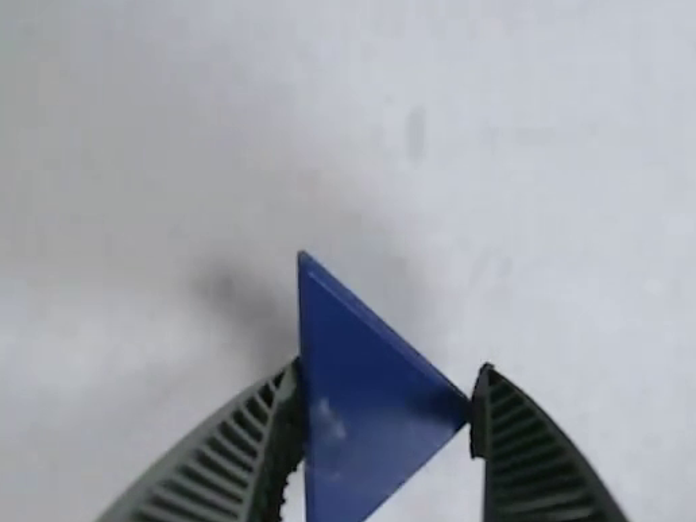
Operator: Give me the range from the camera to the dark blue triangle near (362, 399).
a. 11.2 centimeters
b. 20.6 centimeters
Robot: a
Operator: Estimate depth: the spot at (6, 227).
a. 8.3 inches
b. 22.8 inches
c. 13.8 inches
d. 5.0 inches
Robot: d
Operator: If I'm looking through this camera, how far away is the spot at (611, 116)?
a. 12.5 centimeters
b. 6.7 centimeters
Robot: a
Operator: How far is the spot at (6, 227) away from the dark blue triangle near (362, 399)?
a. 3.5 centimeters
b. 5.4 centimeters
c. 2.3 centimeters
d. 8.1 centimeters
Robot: d
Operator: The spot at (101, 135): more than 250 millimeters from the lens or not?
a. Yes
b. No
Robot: b
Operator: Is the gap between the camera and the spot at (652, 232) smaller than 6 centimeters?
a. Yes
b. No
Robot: b
